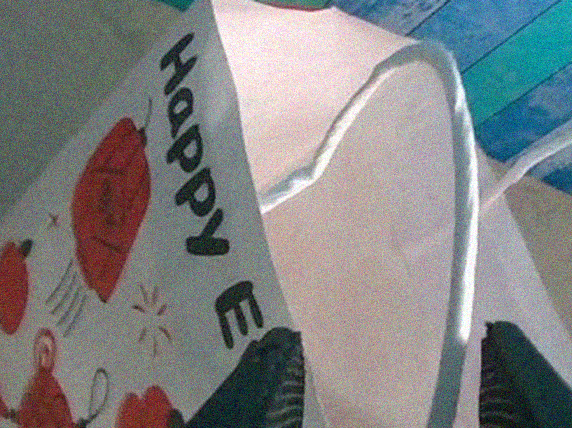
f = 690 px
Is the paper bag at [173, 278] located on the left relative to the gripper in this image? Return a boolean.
True

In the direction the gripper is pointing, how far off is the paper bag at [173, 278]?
3.1 inches

